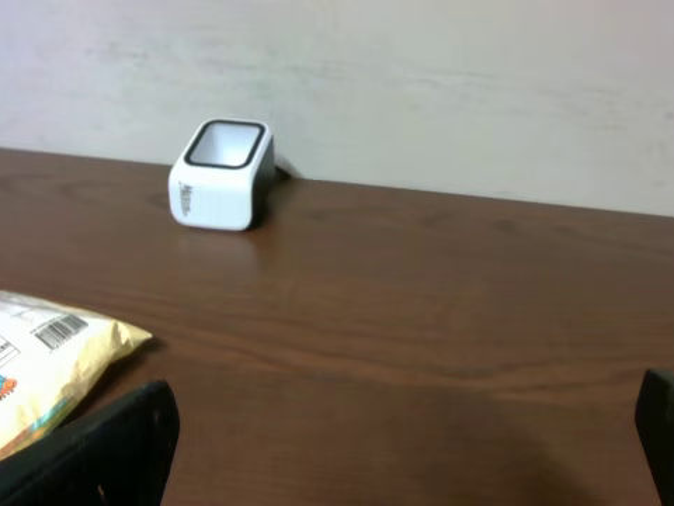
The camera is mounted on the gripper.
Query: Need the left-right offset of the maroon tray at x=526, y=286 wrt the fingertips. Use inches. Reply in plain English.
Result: I can't find the maroon tray in this picture.
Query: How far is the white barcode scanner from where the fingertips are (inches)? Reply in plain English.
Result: Close to 16.1in.
